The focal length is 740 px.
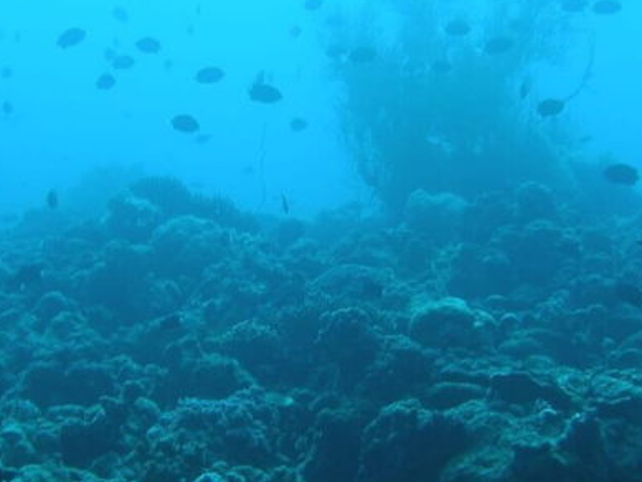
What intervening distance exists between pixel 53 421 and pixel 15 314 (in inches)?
218

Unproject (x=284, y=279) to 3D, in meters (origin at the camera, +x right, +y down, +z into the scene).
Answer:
(-0.76, 0.80, 15.29)

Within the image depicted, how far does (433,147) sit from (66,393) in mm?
16642

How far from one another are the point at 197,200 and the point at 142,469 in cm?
1446

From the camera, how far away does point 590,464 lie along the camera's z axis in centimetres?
686

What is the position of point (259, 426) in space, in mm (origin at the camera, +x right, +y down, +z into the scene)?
(-734, 2216, 8810)

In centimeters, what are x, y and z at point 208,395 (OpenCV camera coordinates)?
(-158, 217, 1031)

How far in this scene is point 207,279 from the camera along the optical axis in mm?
15373

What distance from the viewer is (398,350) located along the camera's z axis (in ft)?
29.9

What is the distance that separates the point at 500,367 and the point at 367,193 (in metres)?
20.4

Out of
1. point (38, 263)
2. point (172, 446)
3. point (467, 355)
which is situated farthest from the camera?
point (38, 263)

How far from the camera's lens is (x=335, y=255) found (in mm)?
18498

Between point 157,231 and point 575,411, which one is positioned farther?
point 157,231

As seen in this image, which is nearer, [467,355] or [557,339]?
[467,355]

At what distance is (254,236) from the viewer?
19.5 metres

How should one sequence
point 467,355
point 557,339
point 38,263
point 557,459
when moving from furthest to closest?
1. point 38,263
2. point 557,339
3. point 467,355
4. point 557,459

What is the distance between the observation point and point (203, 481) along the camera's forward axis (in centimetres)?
697

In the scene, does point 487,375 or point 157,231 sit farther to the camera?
point 157,231

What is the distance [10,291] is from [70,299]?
200cm

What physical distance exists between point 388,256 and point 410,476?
1031 cm

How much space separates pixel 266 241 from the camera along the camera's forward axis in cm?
1951

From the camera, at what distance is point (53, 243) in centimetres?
1896

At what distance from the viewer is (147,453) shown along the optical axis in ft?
26.9
